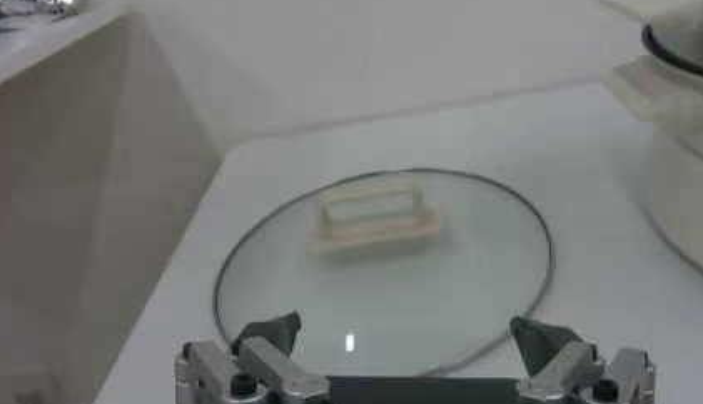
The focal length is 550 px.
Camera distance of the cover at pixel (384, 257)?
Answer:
Approximately 463 millimetres.
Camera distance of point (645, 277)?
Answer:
Approximately 379 millimetres.
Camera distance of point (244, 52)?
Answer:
Approximately 696 millimetres.
